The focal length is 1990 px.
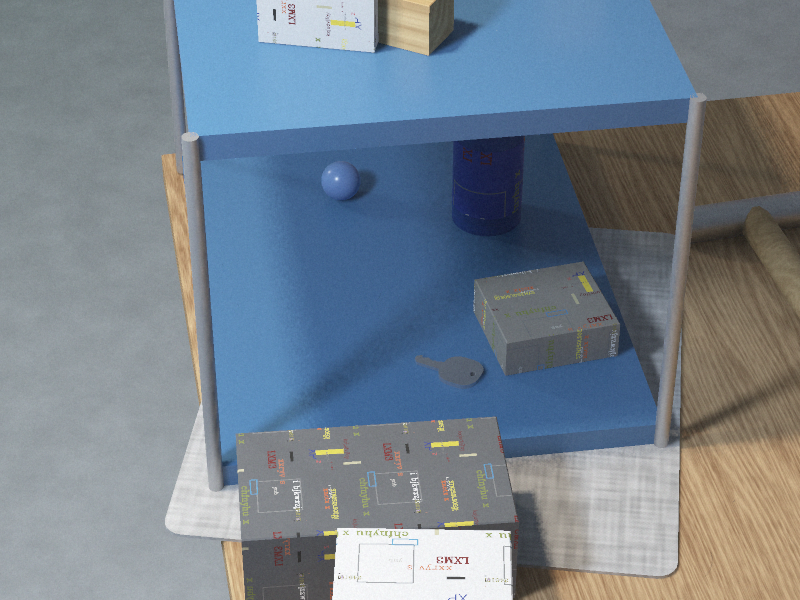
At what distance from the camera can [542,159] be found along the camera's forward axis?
1529 millimetres

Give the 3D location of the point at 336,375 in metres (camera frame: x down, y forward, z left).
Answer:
(0.050, 1.323, 0.042)

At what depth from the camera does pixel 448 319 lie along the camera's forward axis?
1.37 metres

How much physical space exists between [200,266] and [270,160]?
38.8cm

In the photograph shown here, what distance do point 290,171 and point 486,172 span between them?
0.18 m

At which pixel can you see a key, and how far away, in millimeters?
[455, 370], 1322 millimeters

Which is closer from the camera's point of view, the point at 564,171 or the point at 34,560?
the point at 564,171

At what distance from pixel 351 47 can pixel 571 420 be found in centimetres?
29.0

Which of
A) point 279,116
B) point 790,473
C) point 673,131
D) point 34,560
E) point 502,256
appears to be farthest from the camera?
point 34,560

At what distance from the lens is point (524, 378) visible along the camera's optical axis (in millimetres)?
1321

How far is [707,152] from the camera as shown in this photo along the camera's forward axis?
5.156 ft

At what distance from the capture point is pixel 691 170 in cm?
115.9

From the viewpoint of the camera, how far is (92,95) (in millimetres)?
3229

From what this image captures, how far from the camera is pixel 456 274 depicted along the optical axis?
1.41 metres

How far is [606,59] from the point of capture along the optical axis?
1168 mm

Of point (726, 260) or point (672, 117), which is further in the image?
point (726, 260)

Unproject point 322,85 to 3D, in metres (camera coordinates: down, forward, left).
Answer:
(-0.123, 1.145, 0.045)

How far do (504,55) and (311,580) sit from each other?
32.7cm
